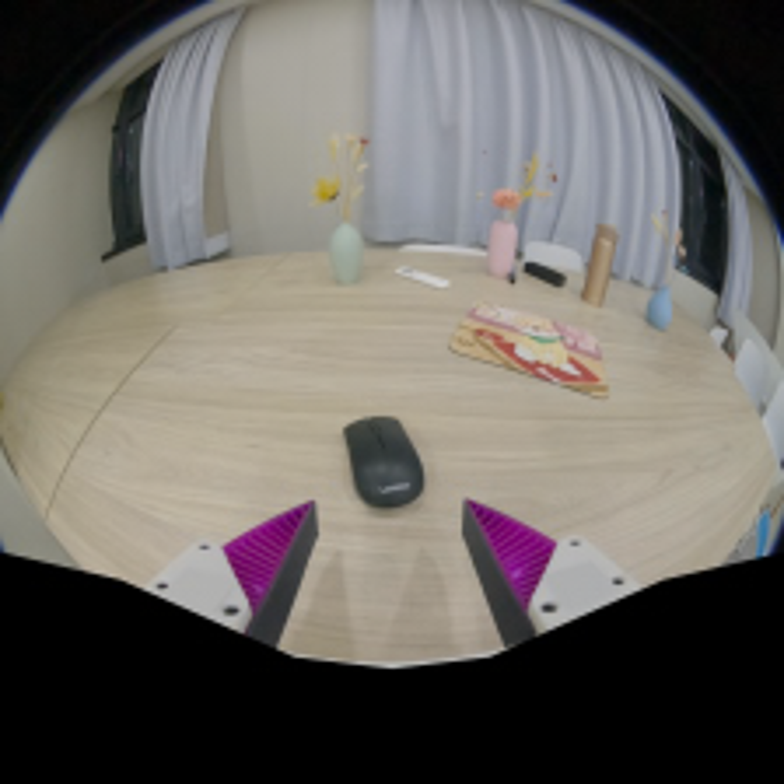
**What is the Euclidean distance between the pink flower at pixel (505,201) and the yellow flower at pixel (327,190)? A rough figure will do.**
Approximately 39 centimetres.

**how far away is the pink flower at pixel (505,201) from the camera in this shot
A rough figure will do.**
55 centimetres from the camera.

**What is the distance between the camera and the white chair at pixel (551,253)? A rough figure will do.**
It's 115 centimetres away.

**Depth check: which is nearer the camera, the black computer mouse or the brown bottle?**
the black computer mouse

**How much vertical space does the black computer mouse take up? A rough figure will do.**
Its top is 3 centimetres up.

